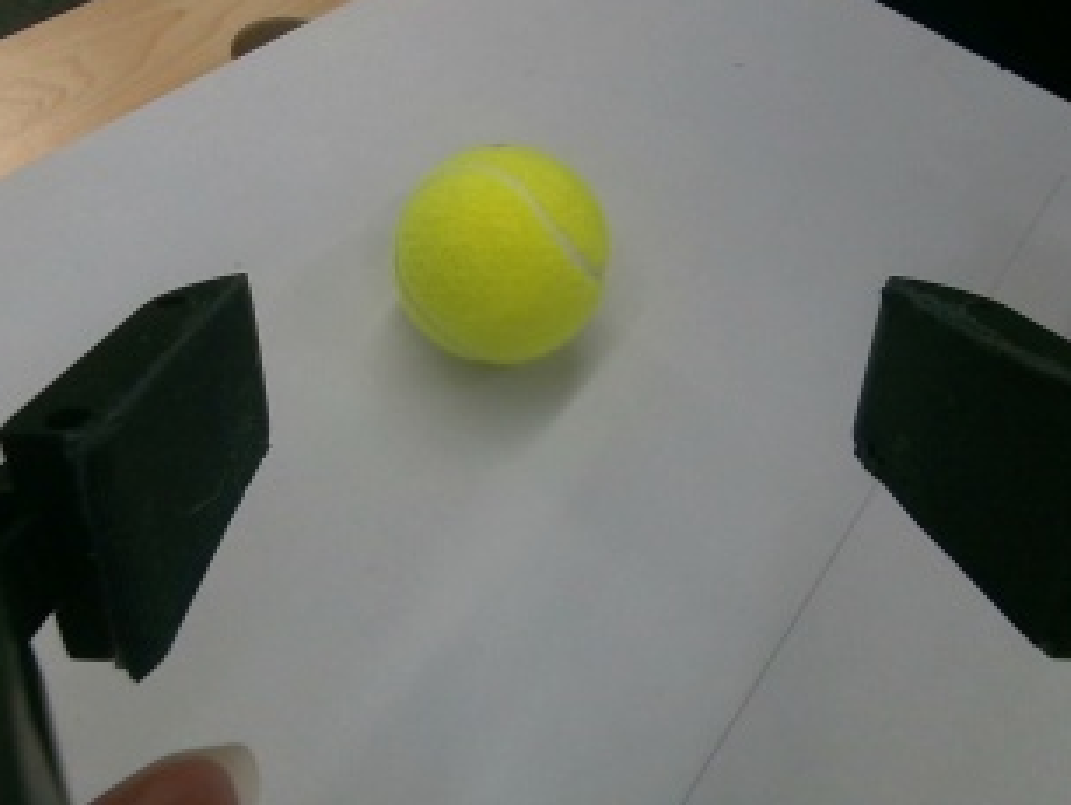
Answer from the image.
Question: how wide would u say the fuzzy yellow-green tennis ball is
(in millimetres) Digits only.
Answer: 61

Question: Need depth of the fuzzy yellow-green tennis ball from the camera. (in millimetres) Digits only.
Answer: 208

